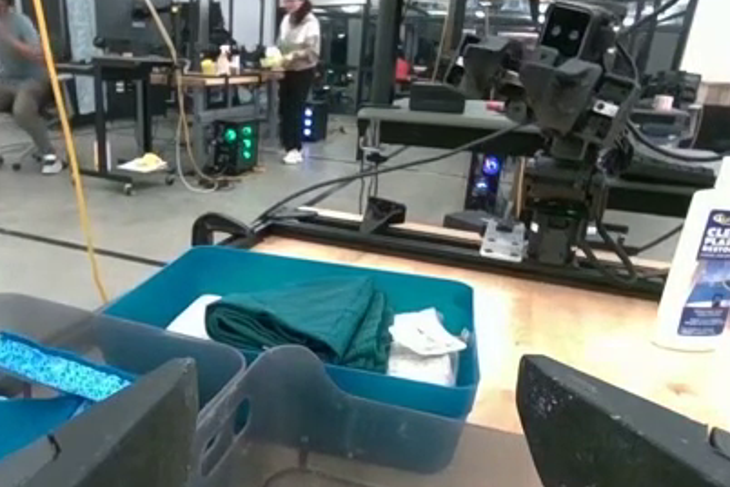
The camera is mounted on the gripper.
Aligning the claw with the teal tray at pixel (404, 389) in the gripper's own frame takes 50 mm to the right and 124 mm down.
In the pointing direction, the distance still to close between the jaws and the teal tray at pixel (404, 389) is 200 mm.
